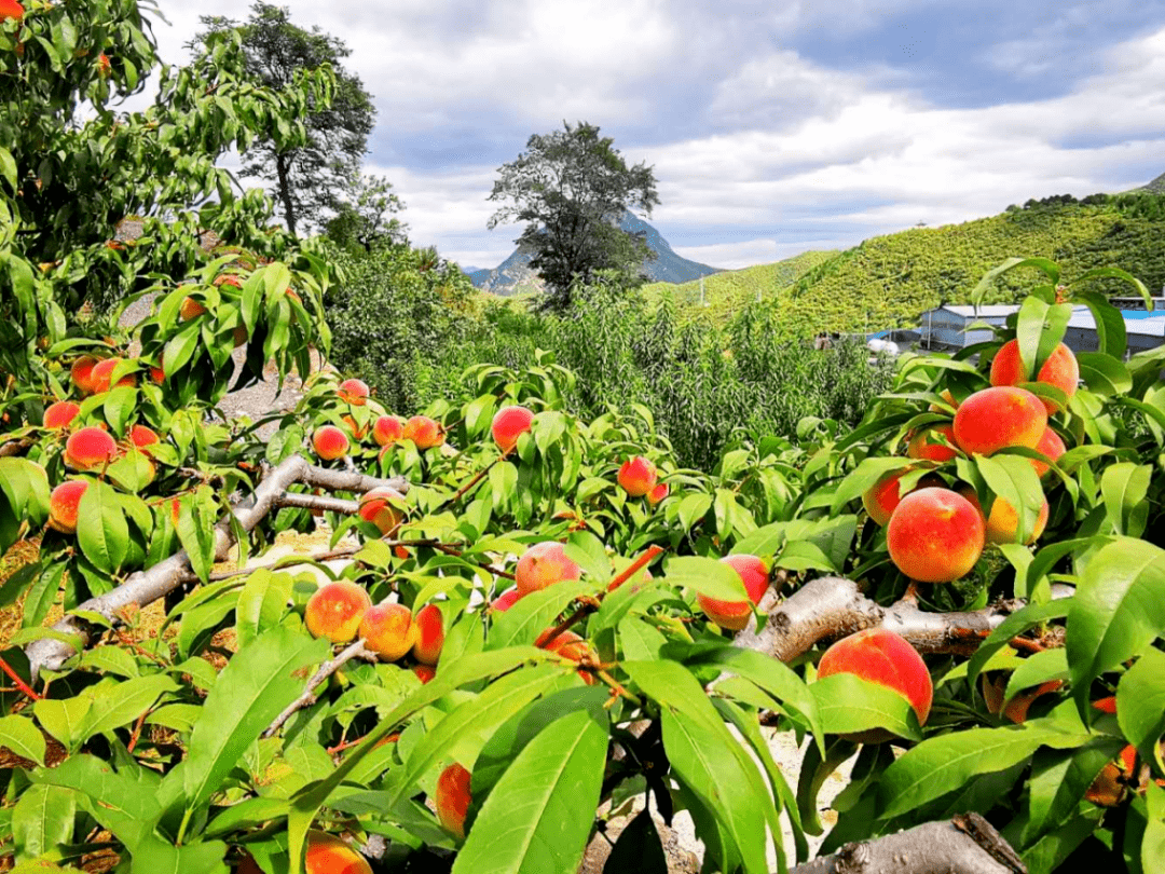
Compare the pruned branch seen at (x=178, y=563) with pixel (x=279, y=682): which one is closer to the camera? -> Pixel (x=279, y=682).
How far does the green leaf seen at (x=245, y=705) lie from the point of view of this shot? -> Around 475 mm.
Say whether the peach seen at (x=882, y=669) is located less than 1100 mm from the camera that shot this. Answer yes or no. -> Yes.
Okay, pixel (x=63, y=567) versus pixel (x=175, y=407): which one's closer to the camera? -> Pixel (x=63, y=567).
Depth to pixel (x=600, y=644), please. -> Around 444 mm.
